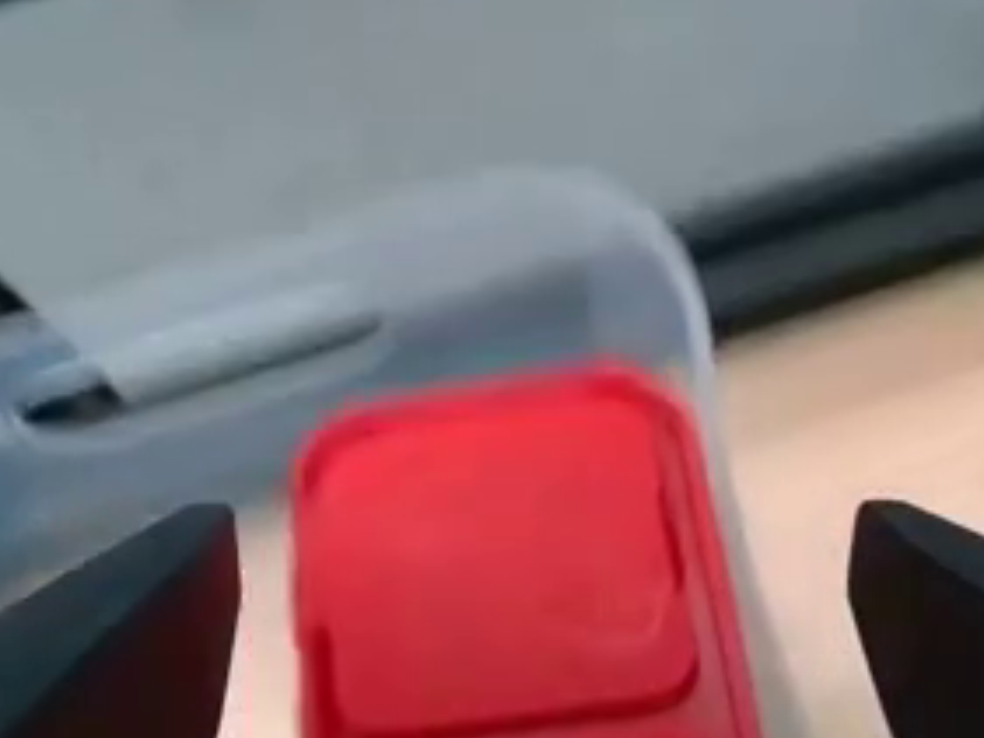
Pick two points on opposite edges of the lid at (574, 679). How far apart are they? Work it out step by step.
Real span ≈ 4.7 cm
Edge pixels: (304, 692), (748, 672)
Span in pixels = √((748 − 304)² + (692 − 672)²) = 444 px
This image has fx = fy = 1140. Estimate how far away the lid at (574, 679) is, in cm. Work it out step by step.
Distance = focal length × real span / span in pixels = 1140 × 4.7 / 444 = 12.1 cm
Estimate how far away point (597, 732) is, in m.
0.116
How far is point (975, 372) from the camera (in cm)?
20.5
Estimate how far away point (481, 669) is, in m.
0.119
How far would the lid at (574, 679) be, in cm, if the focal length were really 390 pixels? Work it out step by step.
Distance = focal length × real span / span in pixels = 390 × 4.7 / 444 = 4.1 cm
